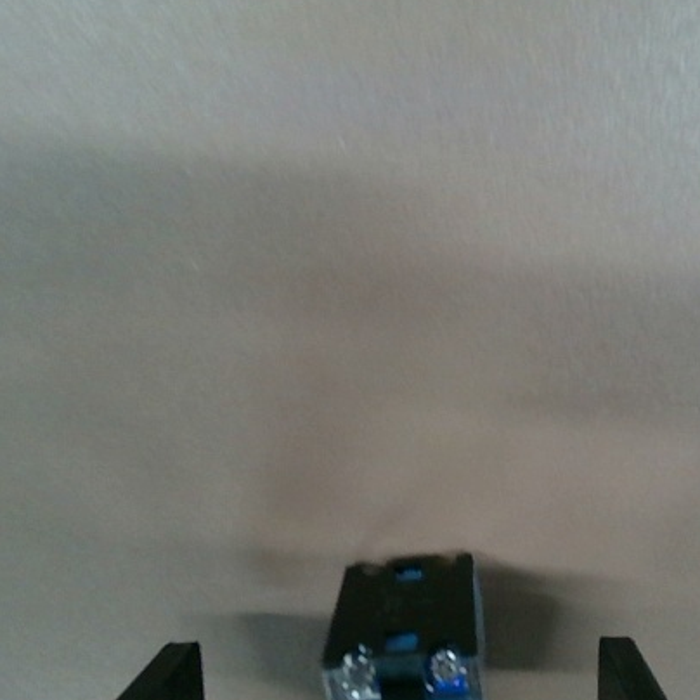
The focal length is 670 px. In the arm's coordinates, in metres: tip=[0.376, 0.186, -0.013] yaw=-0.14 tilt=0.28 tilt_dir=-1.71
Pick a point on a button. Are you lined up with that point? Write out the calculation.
Button: pixel (408, 680)
Where the gripper would land: (405, 654)
Error right in the image ≈ 0.003 m
Error up in the image ≈ 0.026 m, after correcting for the viewing angle (in raw pixels, the point is below the landing spot)
Image right, in the arm's axes = (cos(yaw), sin(yaw)) = (cos(-0.14), sin(-0.14)) = (0.990, -0.140)
Image up, in the arm's axes = (-sin(yaw), cos(yaw)) = (0.140, 0.990)
Move = error right × image right + error up × image up = 0.003 × (0.990, -0.140) + 0.026 × (0.140, 0.990) = (0.007, 0.025) m
Target = tip + move = (0.376, 0.186) + (0.007, 0.025) = (0.383, 0.211) m
Length of the move = √(0.007² + 0.025²) = 0.026 m
Lined up (within 0.02 m)? 0.026 ≥ 0.02, so no
